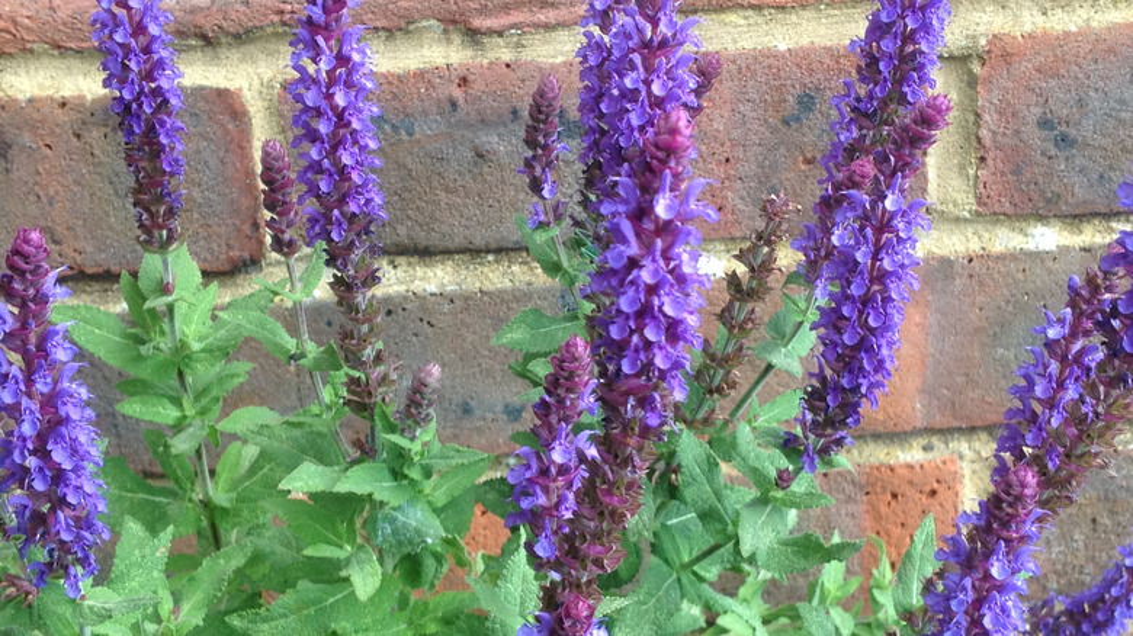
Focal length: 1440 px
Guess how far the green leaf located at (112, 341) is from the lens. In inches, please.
About 17.0 inches.

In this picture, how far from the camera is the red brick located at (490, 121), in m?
About 0.494 meters.

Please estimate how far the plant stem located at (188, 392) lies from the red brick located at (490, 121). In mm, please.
About 139 millimeters.

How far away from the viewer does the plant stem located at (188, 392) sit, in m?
About 0.436 meters.

